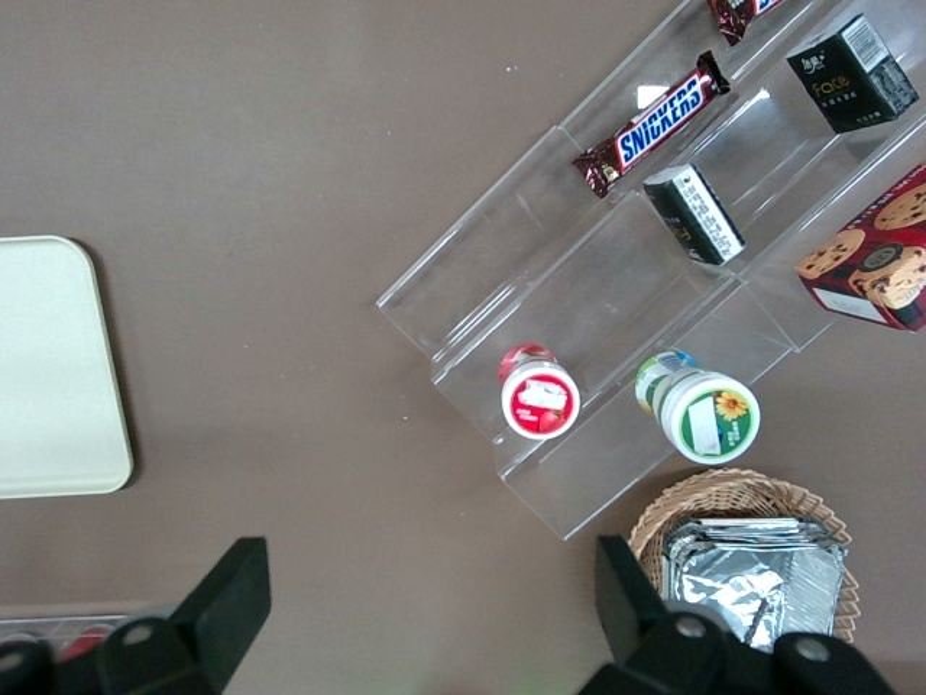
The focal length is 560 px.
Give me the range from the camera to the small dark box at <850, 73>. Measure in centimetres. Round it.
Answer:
Roughly 38 cm.
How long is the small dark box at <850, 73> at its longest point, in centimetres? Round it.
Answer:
Roughly 7 cm.
